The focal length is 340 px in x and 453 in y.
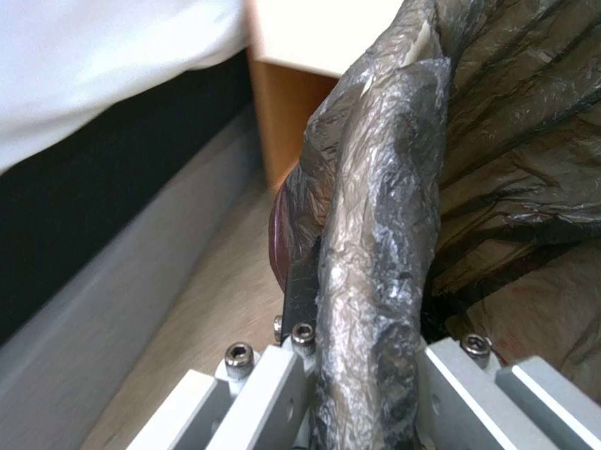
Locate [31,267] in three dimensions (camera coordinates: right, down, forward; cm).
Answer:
(-28.1, 3.4, 36.4)

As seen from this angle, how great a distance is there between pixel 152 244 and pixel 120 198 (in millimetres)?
81

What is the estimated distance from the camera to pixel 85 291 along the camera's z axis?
1.405ft

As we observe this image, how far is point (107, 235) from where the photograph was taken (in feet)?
1.445

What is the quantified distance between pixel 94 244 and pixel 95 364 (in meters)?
0.125

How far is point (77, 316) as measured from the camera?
0.423 metres

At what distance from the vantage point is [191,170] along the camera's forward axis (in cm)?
55.3

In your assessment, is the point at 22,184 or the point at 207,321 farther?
the point at 207,321

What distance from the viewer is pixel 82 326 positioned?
43.1 centimetres

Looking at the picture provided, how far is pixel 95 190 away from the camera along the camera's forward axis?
412 mm

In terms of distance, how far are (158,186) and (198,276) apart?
0.370ft

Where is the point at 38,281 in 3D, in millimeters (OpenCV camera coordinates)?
(-282, 45, 373)

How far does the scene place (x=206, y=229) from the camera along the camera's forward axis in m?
0.588

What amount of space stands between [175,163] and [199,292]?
0.148m

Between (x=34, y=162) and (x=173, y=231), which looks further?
(x=173, y=231)

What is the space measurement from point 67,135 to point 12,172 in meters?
0.055

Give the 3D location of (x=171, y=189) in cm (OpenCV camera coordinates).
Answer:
(-19.3, -4.0, 52.2)

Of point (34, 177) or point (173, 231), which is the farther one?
point (173, 231)

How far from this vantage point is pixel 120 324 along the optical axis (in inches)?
18.81

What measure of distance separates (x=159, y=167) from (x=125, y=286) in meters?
0.132

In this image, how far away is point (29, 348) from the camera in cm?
37.6
